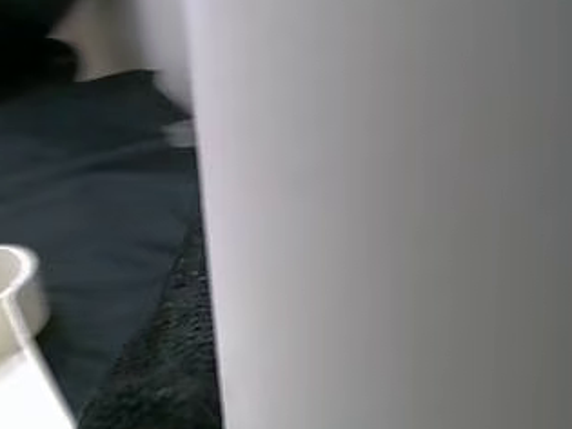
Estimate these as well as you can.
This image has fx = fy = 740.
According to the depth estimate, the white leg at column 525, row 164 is 47 mm from the camera.
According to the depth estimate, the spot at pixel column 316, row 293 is 57 mm from the camera.
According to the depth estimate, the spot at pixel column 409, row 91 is 48 mm from the camera.
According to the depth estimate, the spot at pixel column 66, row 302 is 405 mm from the camera.
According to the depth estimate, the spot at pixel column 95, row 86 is 736 mm from the camera.
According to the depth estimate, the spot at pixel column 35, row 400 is 328 mm from the camera.
